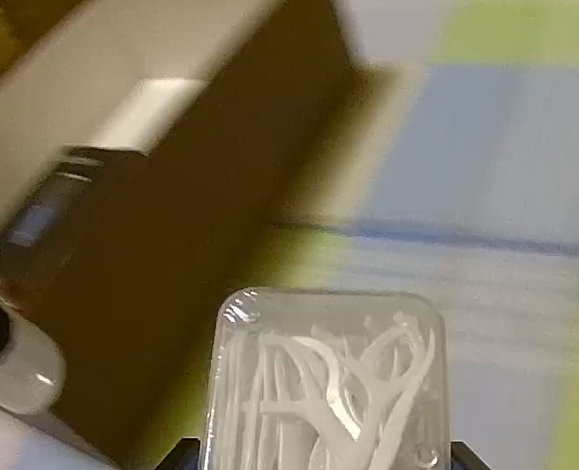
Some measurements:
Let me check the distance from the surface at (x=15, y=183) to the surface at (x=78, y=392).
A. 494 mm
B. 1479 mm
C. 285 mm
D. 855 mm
C. 285 mm
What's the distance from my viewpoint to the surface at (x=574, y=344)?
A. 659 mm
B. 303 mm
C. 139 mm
B. 303 mm
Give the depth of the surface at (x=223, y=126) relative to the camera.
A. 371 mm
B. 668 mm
A. 371 mm
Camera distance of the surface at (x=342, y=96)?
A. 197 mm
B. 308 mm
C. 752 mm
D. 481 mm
D. 481 mm
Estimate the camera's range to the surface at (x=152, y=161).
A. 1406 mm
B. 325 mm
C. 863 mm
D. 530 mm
B. 325 mm
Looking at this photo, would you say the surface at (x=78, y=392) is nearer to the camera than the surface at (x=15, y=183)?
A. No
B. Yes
B. Yes
